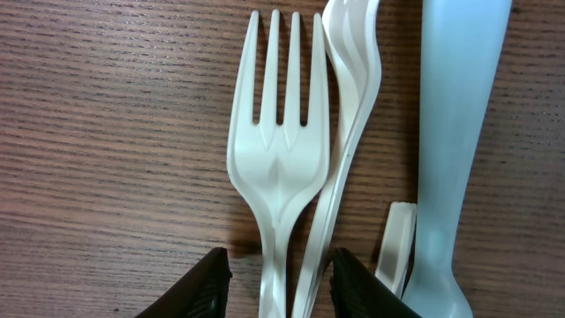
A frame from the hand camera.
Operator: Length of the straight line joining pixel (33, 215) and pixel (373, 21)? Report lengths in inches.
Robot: about 5.2 inches
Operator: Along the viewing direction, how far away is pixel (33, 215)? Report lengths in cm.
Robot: about 10.4 centimeters
